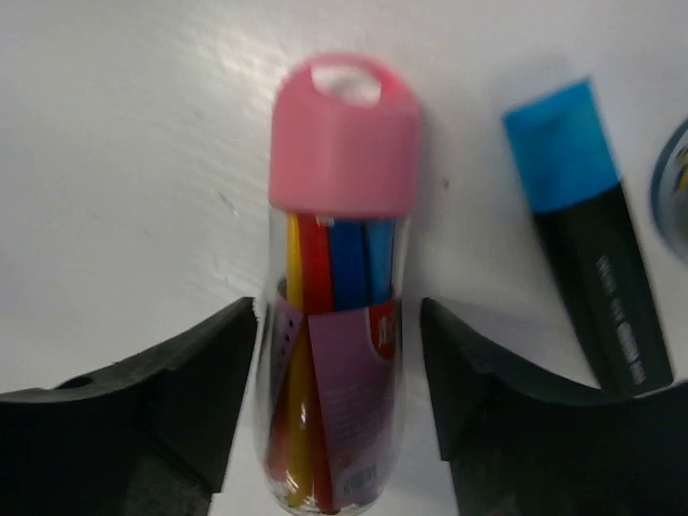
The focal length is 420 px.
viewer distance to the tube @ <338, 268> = 109 mm
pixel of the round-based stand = not in frame
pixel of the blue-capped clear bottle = not in frame
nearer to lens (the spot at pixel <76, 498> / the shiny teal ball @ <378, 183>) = not in frame
